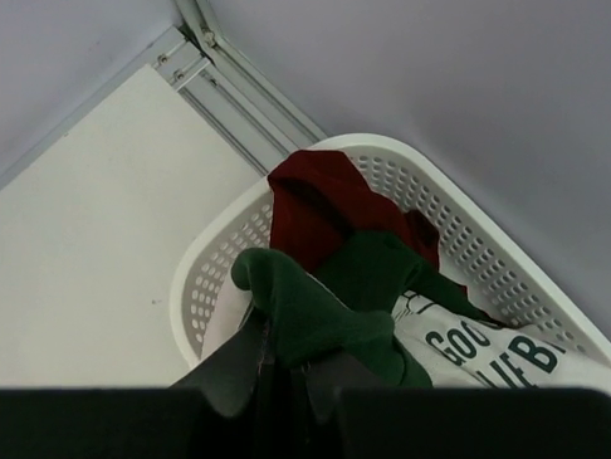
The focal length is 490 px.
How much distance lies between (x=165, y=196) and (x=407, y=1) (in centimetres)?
31.3

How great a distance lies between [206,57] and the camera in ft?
1.85

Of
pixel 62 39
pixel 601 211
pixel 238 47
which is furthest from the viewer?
pixel 238 47

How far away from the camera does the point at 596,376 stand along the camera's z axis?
33.1cm

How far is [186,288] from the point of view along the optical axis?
1.254ft

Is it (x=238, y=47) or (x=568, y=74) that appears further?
(x=238, y=47)

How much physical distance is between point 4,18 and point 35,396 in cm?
49.2

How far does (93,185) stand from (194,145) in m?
0.12

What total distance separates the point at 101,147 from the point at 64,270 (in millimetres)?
136

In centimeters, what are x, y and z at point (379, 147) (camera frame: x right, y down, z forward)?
(5.9, -6.6, 40.1)

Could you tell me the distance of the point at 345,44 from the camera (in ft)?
1.22

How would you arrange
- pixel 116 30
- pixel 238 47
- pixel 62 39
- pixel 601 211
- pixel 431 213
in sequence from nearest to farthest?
pixel 601 211 < pixel 431 213 < pixel 62 39 < pixel 116 30 < pixel 238 47

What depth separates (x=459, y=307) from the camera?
359 millimetres

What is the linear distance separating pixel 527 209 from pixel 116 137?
1.338 ft

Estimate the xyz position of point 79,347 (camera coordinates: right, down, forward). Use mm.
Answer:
(-219, 115, 465)

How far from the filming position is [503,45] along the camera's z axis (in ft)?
0.81

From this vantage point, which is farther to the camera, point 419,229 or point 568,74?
point 419,229

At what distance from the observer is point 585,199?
0.29m

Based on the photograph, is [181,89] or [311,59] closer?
[311,59]

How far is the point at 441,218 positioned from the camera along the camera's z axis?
403mm

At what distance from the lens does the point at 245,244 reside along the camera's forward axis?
0.42 metres

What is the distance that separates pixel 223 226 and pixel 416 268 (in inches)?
6.12

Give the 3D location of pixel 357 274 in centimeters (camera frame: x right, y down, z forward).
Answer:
(3.3, 2.9, 31.7)
